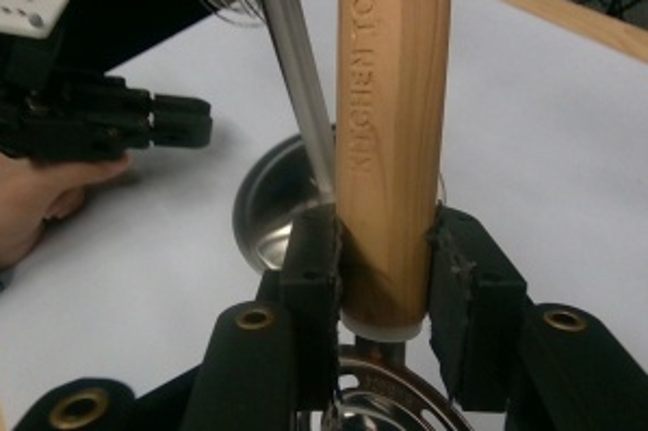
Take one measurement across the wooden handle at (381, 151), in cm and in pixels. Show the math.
True span ~ 2.0 cm
Endpoints: (336, 149), (438, 154)
Span in pixels = sqrt((438 - 336)**2 + (154 - 149)**2) = 102 px
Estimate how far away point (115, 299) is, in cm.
31.5
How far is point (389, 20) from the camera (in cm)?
8.5
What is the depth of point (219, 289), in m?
0.31
